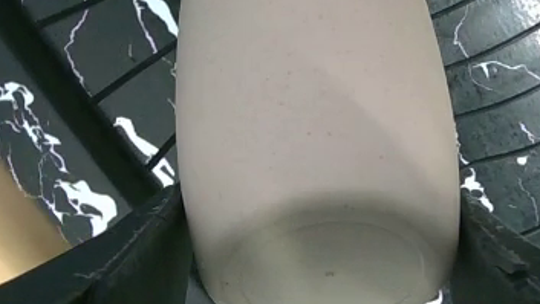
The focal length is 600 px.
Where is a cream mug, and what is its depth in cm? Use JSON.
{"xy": [308, 87], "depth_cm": 11.5}
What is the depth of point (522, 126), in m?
0.324
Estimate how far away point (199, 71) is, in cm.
12.5
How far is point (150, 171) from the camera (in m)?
0.351
